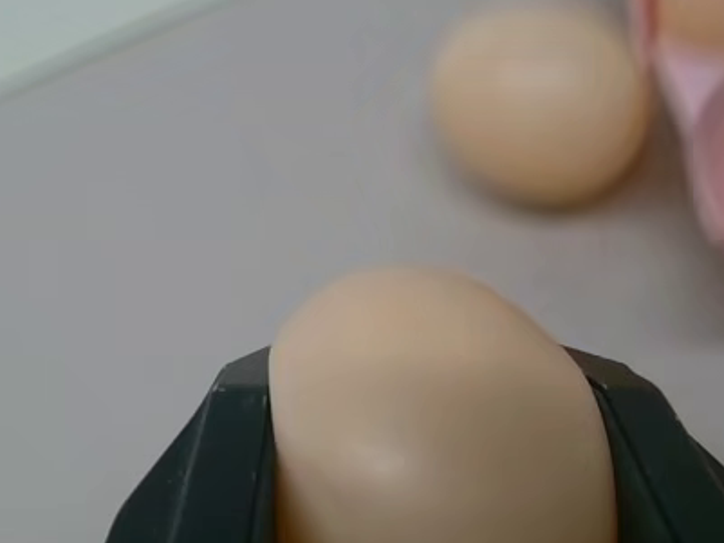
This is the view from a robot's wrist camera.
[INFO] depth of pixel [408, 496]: 2.6 inches
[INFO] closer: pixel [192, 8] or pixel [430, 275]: Pixel [430, 275]
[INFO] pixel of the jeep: Jeep not found
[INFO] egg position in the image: [441, 469]
